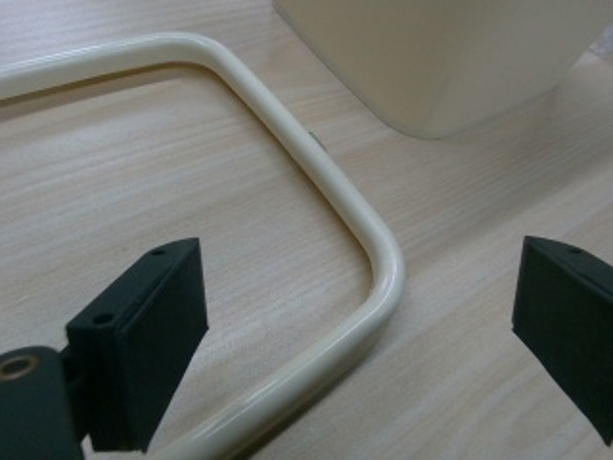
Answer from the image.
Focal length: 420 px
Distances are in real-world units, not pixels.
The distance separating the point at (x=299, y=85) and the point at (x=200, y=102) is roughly 49 millimeters.
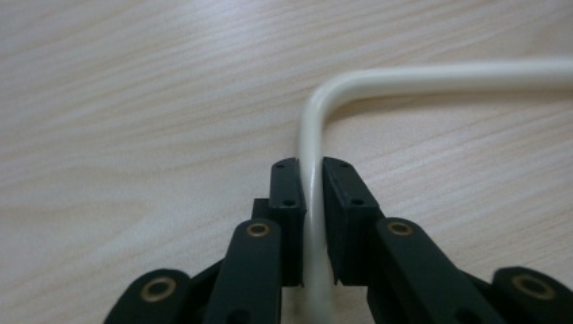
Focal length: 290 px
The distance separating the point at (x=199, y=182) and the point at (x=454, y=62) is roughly 130 millimeters.
